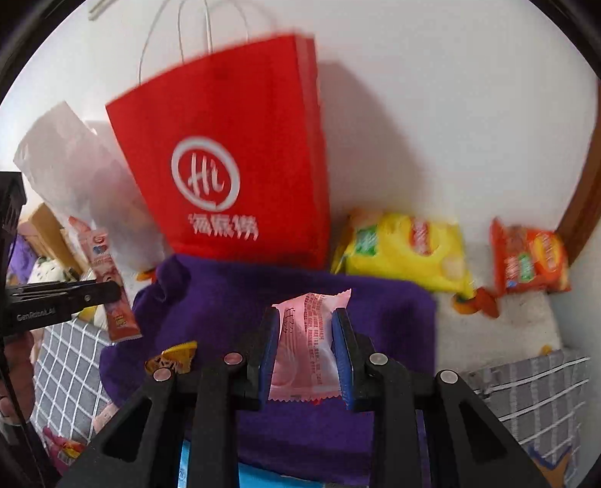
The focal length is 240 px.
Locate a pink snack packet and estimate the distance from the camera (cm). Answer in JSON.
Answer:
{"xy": [307, 354], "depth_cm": 10.5}

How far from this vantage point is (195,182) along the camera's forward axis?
0.22 m

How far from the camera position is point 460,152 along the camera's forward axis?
24.0 centimetres

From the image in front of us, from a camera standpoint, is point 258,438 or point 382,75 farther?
point 382,75

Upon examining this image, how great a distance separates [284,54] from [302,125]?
0.186 feet

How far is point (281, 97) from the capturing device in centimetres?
14.4

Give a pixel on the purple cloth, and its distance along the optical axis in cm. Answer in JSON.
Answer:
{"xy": [233, 300], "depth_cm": 28.4}

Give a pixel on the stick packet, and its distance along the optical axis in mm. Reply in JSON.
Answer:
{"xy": [119, 314], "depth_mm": 163}

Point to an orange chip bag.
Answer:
[531,257]

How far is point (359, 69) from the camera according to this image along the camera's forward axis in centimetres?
20.6

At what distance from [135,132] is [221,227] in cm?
15.3

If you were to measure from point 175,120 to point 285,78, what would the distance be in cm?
11.2

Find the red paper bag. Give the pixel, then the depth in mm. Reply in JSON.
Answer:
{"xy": [233, 158], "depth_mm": 194}

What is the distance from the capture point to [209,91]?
0.491 ft

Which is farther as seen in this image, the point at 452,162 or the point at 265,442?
the point at 452,162

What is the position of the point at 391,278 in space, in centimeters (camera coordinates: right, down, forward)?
(10.5, 3.9, 25.7)

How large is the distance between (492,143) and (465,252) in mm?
178

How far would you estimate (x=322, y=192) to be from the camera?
0.25 m

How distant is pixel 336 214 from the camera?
0.35 metres

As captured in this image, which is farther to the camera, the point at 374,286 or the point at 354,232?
the point at 354,232

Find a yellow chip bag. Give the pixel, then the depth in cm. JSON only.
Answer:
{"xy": [408, 254], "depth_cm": 26.2}

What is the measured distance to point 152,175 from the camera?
0.744 feet

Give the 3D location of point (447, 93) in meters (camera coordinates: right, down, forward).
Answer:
(0.171, -0.181, 0.195)
